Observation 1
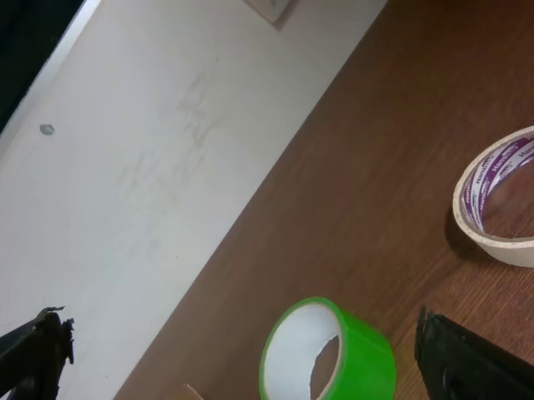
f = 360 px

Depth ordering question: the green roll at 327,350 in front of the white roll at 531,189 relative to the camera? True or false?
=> false
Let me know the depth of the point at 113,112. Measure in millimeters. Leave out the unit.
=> 549
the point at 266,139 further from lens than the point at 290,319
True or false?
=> true
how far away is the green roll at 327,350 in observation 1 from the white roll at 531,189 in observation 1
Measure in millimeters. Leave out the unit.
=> 194
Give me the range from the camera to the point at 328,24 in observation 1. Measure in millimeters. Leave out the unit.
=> 629
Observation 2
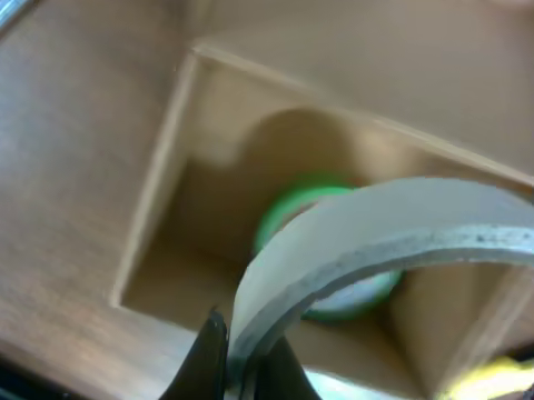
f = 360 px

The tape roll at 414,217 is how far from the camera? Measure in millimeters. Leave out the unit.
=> 67
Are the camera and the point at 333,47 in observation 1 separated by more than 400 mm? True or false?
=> true
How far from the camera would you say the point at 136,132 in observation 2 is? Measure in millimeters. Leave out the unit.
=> 253
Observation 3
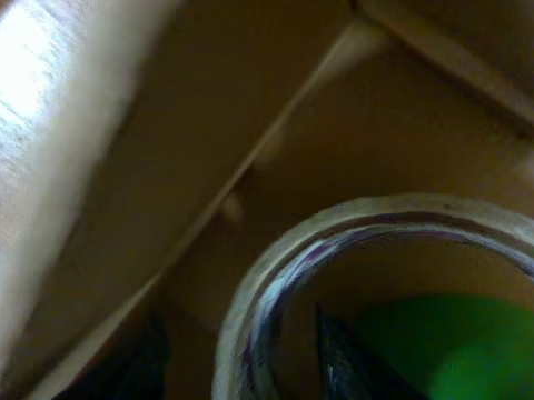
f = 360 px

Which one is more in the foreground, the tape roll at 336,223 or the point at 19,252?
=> tape roll at 336,223
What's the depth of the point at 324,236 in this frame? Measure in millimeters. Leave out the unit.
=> 130
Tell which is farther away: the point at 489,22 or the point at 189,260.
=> point at 189,260
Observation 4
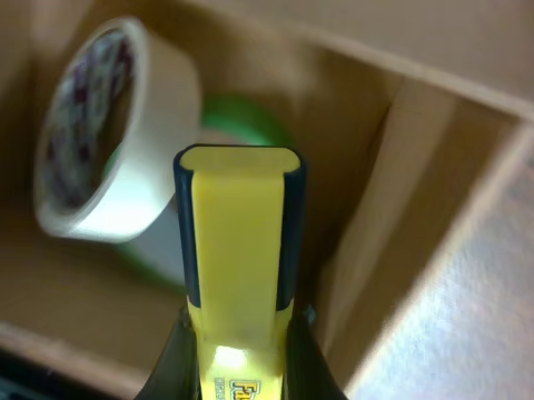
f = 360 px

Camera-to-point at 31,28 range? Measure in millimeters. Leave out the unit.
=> 180
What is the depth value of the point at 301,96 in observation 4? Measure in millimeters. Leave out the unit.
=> 183
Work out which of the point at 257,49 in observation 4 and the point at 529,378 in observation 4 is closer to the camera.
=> point at 257,49 in observation 4
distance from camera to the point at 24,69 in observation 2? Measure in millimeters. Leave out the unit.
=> 236
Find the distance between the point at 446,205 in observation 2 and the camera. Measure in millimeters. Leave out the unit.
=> 71
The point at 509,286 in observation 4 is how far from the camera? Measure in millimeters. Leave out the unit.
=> 223
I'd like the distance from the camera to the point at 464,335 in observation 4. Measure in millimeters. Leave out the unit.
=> 243
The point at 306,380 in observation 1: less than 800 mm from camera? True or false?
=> true
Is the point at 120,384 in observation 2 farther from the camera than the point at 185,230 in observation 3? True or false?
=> true
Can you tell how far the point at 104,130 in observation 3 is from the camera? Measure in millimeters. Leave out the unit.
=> 135
